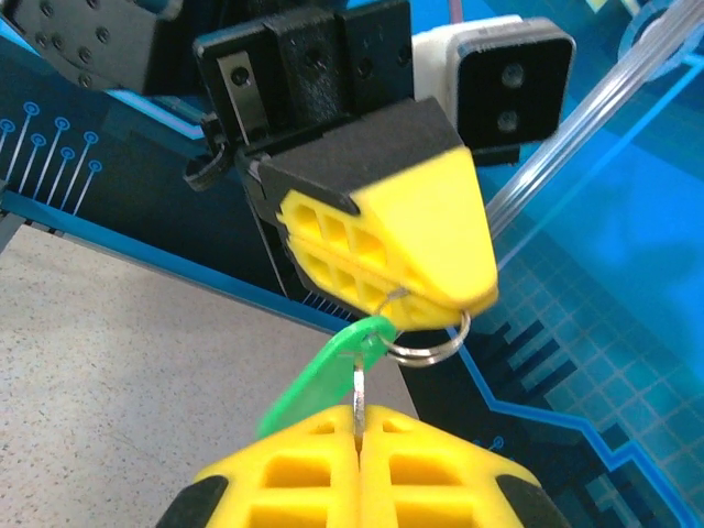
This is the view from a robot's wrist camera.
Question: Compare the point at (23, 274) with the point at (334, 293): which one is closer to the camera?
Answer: The point at (334, 293)

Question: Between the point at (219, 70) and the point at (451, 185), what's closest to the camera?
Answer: The point at (451, 185)

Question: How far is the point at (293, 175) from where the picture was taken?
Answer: ~115 mm

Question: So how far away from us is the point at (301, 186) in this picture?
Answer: ~115 mm

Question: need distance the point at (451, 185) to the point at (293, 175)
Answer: ~41 mm

